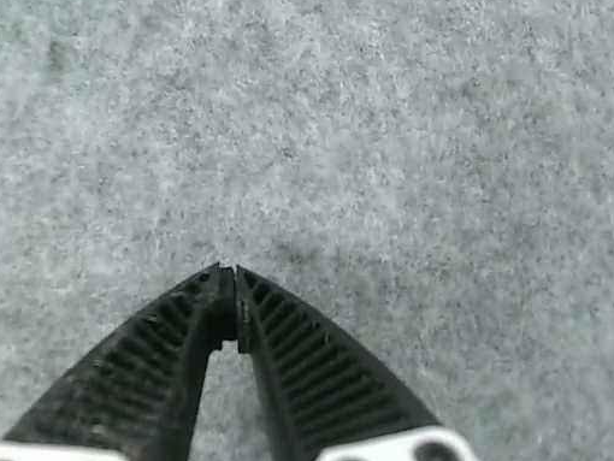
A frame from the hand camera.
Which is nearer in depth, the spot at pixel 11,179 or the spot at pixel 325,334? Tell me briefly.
Should be the spot at pixel 325,334.
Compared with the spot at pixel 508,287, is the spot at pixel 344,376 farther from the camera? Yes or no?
No.
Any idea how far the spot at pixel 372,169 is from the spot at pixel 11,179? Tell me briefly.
That's roughly 10.0 centimetres.
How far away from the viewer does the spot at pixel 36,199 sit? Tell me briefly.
About 14.4 centimetres.
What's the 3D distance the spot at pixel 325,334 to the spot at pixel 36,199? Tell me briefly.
roughly 9.0 centimetres
